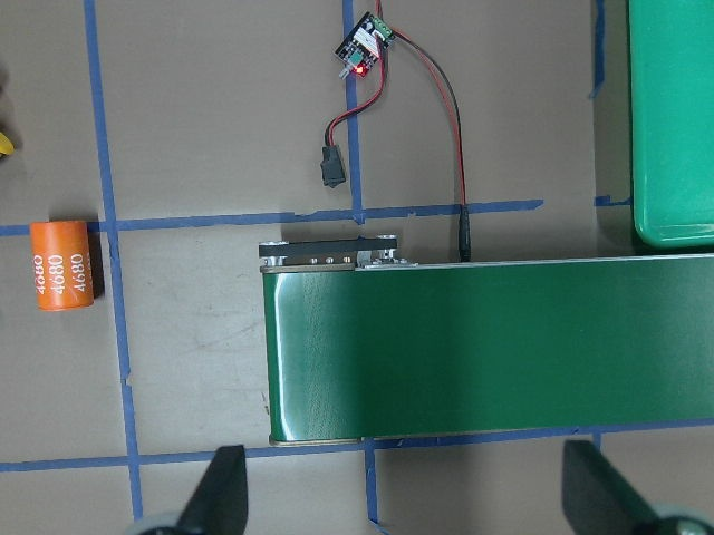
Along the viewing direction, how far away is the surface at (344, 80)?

about 0.495 metres

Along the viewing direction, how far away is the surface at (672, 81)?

about 0.505 metres

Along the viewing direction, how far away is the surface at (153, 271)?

about 0.508 metres

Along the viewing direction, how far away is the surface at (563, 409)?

about 0.462 metres

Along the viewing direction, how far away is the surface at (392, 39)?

about 0.488 metres

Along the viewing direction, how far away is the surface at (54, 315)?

about 0.510 metres

